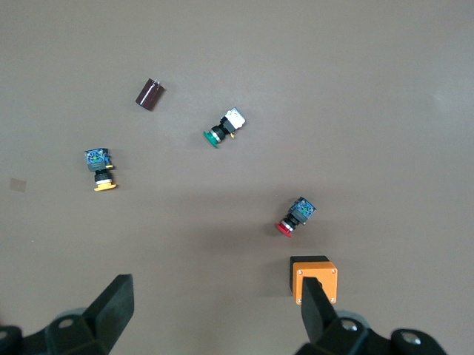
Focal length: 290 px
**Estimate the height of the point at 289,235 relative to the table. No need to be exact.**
24 mm.

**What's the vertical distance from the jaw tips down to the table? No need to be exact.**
409 mm.

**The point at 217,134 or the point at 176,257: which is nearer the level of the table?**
The point at 176,257.

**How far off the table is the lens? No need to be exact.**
564 mm.

